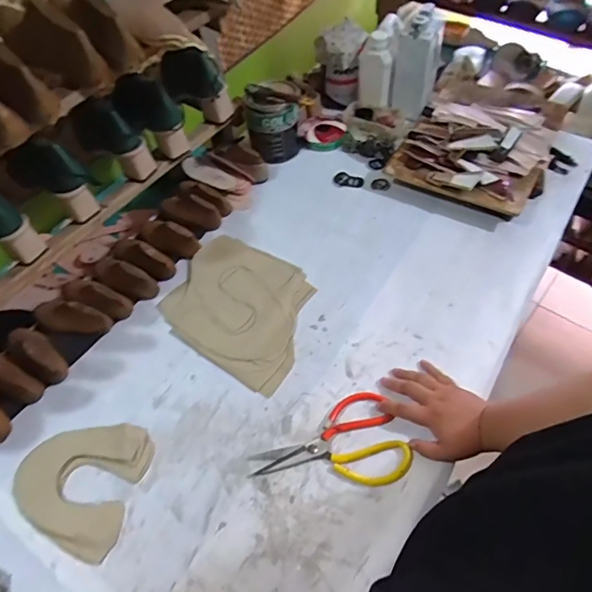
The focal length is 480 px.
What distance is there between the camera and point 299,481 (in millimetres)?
650

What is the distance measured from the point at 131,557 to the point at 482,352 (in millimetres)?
569

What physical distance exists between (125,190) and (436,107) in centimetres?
65.4

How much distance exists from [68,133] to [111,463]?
599mm

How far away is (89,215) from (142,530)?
502 mm

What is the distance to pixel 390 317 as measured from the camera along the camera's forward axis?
78.6cm

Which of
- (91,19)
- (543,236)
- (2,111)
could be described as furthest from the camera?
(543,236)

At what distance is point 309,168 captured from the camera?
100.3 cm

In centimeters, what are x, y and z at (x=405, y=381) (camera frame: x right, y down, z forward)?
(15.8, 12.4, 70.0)

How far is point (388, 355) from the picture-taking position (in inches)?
29.78

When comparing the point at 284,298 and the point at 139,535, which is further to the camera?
the point at 284,298

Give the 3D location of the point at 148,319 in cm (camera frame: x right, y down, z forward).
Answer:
(-25.1, 3.9, 82.4)

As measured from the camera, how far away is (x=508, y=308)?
793 mm

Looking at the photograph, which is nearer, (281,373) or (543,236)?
(281,373)

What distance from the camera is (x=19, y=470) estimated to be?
26.91 inches

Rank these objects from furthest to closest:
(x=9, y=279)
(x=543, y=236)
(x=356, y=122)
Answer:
(x=356, y=122), (x=543, y=236), (x=9, y=279)

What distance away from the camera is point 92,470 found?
2.212 feet

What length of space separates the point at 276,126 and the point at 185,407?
1.859ft

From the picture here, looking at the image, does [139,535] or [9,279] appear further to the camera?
[9,279]

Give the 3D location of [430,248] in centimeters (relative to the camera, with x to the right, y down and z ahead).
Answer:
(24.5, -8.7, 88.4)

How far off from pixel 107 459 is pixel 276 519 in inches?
9.95

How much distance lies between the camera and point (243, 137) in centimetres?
103.8

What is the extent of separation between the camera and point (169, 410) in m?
0.727
